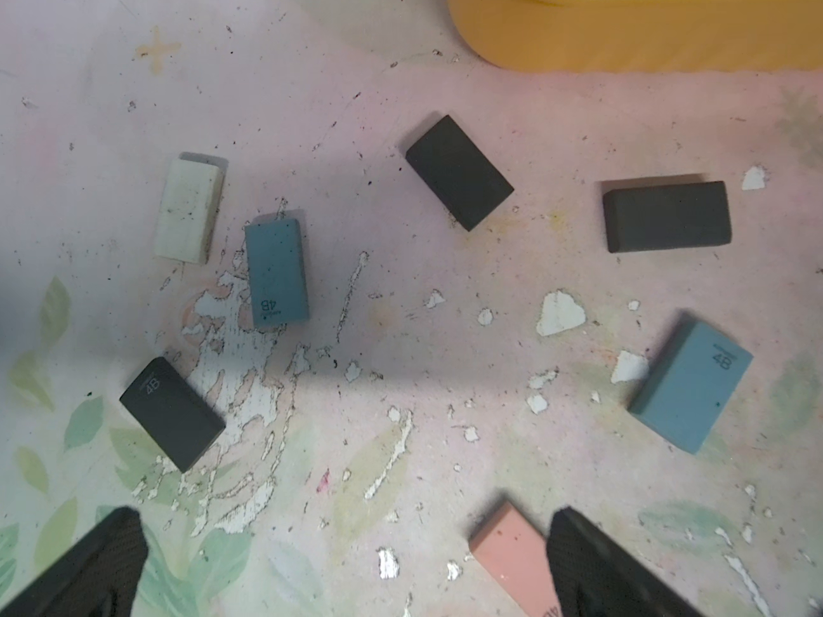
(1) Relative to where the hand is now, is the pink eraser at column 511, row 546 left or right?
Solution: right
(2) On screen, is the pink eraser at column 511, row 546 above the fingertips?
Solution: no
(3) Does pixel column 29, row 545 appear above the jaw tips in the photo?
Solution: no
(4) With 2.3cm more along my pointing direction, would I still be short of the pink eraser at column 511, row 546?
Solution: yes
